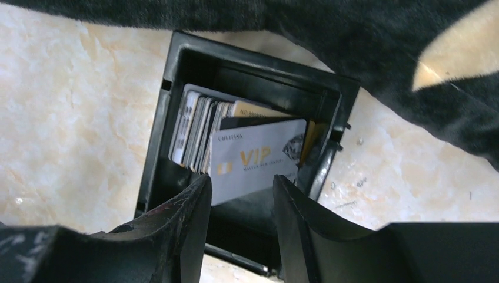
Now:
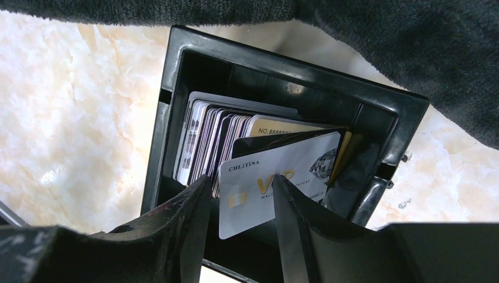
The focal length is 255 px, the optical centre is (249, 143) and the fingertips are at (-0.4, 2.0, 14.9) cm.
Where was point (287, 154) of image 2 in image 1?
[264, 133]
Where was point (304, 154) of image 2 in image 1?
[278, 134]
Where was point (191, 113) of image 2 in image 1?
[185, 101]
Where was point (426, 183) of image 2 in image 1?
[376, 163]
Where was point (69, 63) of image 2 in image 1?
[69, 71]
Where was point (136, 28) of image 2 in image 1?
[134, 40]
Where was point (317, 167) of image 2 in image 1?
[289, 148]
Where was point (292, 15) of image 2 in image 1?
[263, 27]
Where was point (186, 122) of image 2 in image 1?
[181, 109]
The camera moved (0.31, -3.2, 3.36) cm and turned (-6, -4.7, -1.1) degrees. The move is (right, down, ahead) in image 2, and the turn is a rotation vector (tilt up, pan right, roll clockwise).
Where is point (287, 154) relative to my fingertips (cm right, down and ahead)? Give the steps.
In image 1: (264, 133)
Lens distortion: small
With the camera's turn undone = (264, 133) rotated by (6, 4.7, 1.1) degrees = (286, 106)
Parallax in y = 106 - 154 = -48 px
Pixels from centre = 106 - 143 = -37 px
Depth = (focal length × move down - pixels from centre × move ahead) / parallax = (255 × (-3.2) - (-37) × 3.36) / (-48) = (-816 - (-124.32)) / (-48) = -691.68 / (-48) = 14.4 cm
Right of the camera = (x - centre x) × depth / focal length = (287 - 249) × 14.4 / 255 = 2.1 cm
Down from the camera = (y - centre y) × depth / focal length = (154 - 143) × 14.4 / 255 = 0.6 cm
From the fingertips = (right, down, depth) - fingertips = (2.1, 0.6, 14.4) - (-0.4, 2.0, 14.9) = (2.5, -1.4, -0.5) cm
Would closing now pinch that exact spot? maybe
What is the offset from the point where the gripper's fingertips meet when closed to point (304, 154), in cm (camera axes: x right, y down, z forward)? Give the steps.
In image 1: (278, 134)
Lens distortion: small
With the camera's turn undone = (278, 134) rotated by (6, 4.7, 1.1) degrees = (300, 108)
Parallax in y = 108 - 154 = -46 px
Pixels from centre = 108 - 143 = -35 px
Depth = (focal length × move down - pixels from centre × move ahead) / parallax = (255 × (-3.2) - (-35) × 3.36) / (-46) = (-816 - (-117.6)) / (-46) = -698.4 / (-46) = 15.2 cm
Right of the camera = (x - centre x) × depth / focal length = (304 - 249) × 15.2 / 255 = 3.3 cm
Down from the camera = (y - centre y) × depth / focal length = (154 - 143) × 15.2 / 255 = 0.7 cm
From the fingertips = (right, down, depth) - fingertips = (3.3, 0.7, 15.2) - (-0.4, 2.0, 14.9) = (3.7, -1.3, 0.3) cm
Would closing now pinch that exact spot? maybe
